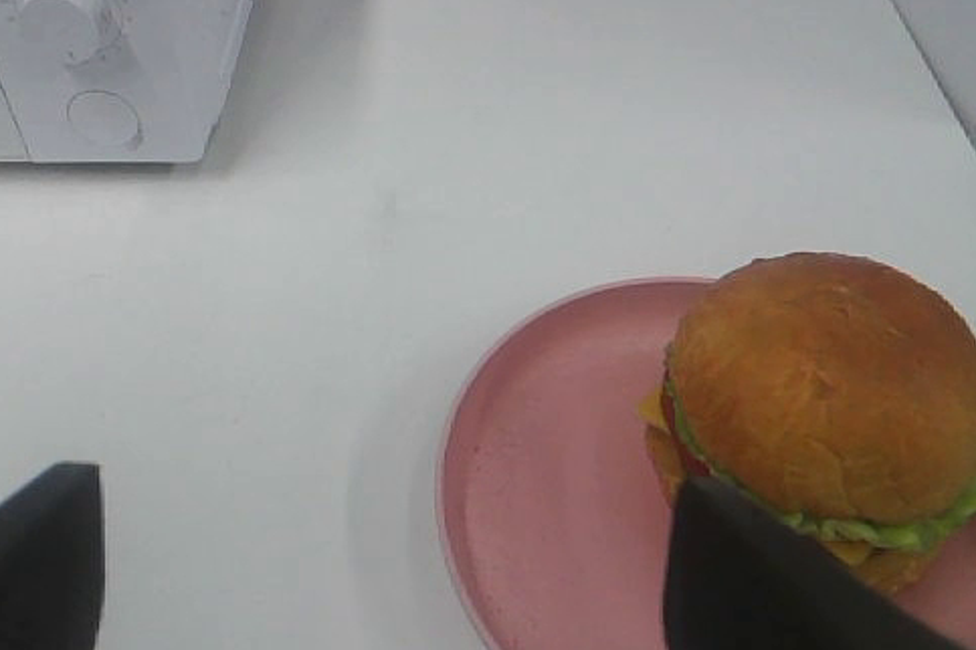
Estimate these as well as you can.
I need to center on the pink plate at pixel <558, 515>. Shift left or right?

right

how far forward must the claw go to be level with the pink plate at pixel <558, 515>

9.0 inches

